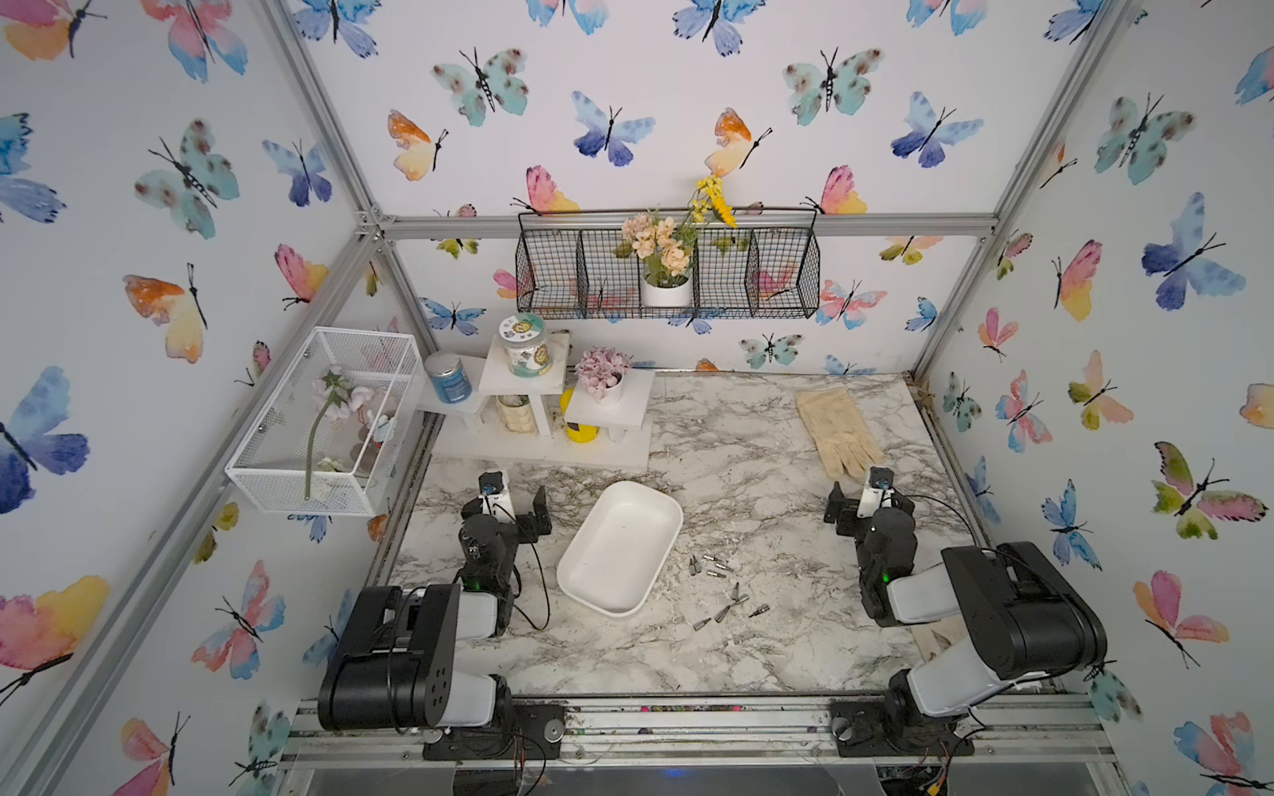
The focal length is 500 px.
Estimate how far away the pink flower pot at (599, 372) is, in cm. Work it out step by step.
Edge pixels: (574, 365), (624, 380)
Physical span ≈ 9.5 cm
Apparent span = √((624 - 574)² + (380 - 365)²) = 52 px
Depth = focal length × physical span / apparent span = 500 × 9.5 / 52 = 91.3 cm
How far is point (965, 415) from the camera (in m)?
1.11
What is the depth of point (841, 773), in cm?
72.1
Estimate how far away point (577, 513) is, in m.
0.99
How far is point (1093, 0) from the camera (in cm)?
71.8
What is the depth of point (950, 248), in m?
1.01
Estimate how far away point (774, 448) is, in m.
1.10
